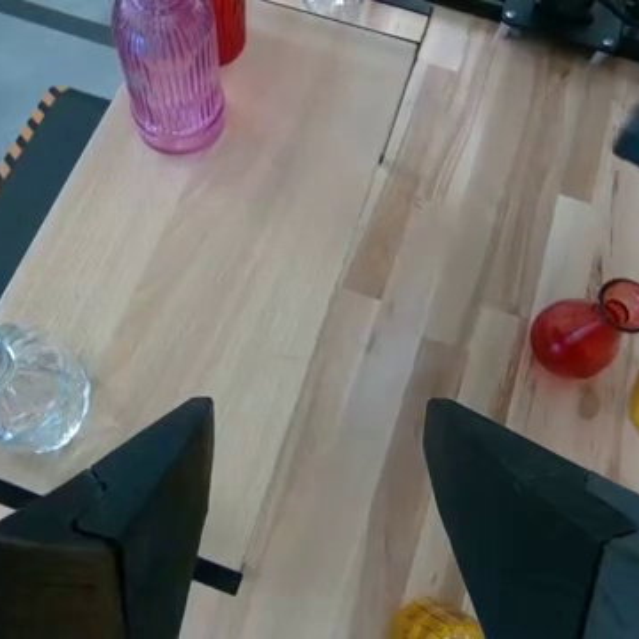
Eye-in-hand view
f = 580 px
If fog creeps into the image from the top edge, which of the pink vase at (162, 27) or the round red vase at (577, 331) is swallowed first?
the pink vase

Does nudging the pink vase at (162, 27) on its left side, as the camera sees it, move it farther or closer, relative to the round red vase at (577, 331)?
closer

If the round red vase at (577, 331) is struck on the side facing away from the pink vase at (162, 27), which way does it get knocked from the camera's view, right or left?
left

